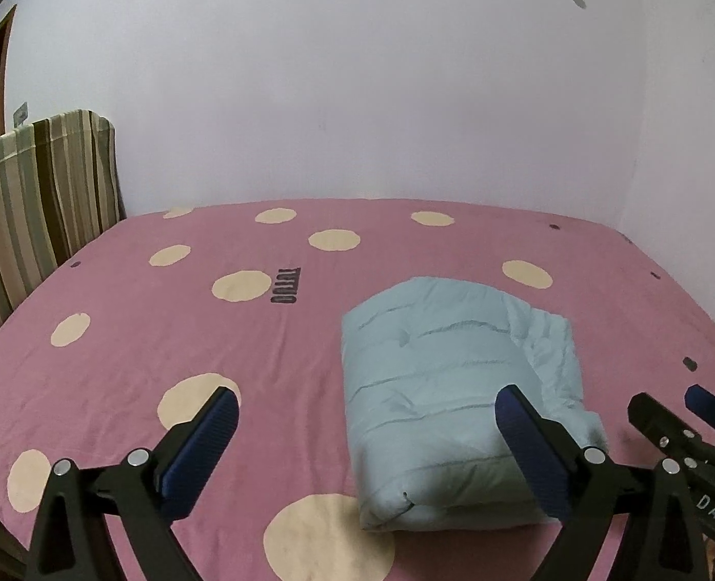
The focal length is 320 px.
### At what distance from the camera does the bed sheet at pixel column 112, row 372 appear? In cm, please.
33.9 centimeters

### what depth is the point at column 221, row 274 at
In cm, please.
56.3 centimeters

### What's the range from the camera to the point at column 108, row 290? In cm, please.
51.8 centimeters

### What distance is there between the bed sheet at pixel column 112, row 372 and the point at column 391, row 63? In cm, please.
92.7 centimeters

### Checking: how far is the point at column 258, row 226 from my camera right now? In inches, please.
29.1 inches

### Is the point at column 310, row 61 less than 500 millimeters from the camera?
No

